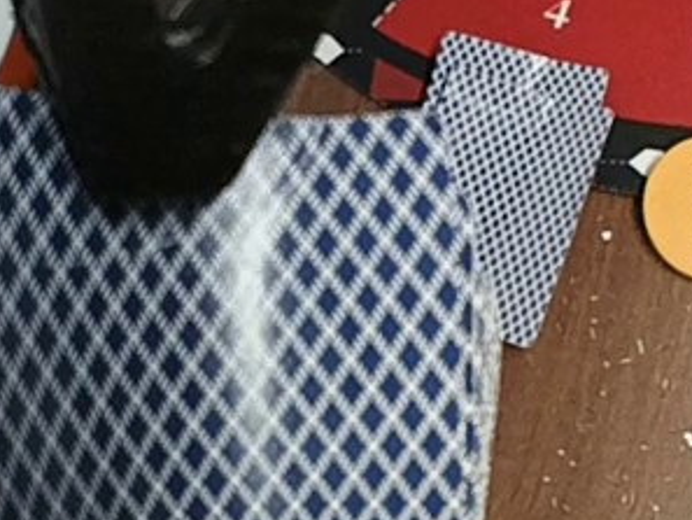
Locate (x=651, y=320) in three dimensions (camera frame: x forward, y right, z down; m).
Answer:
(0.242, 0.099, 0.020)

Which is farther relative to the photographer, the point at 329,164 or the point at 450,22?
the point at 450,22

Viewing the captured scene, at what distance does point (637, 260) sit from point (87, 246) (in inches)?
8.57

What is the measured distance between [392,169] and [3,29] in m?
0.318

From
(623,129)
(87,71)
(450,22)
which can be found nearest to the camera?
(87,71)

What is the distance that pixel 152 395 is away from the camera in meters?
0.068

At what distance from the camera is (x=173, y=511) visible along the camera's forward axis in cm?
6.7

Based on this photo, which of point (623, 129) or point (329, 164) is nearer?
point (329, 164)

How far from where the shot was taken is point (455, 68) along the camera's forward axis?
27.3 cm

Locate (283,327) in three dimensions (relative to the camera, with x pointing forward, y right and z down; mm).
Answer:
(72, -6, 6)

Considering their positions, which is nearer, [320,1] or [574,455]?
[320,1]

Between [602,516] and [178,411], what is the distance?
0.200 m

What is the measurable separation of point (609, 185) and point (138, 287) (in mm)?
217

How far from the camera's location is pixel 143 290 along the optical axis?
69mm

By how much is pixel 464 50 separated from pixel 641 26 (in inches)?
2.67

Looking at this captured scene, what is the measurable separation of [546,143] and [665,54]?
0.058m

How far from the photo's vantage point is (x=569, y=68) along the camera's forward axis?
0.266 metres

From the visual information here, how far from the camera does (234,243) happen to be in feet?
0.235

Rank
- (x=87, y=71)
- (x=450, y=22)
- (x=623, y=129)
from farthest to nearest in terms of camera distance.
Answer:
(x=450, y=22)
(x=623, y=129)
(x=87, y=71)

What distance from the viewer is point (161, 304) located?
0.227 ft

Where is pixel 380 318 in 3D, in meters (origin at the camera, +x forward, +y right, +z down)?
(0.074, 0.003, 0.005)

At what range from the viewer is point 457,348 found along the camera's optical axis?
76 millimetres

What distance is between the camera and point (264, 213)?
0.239 ft
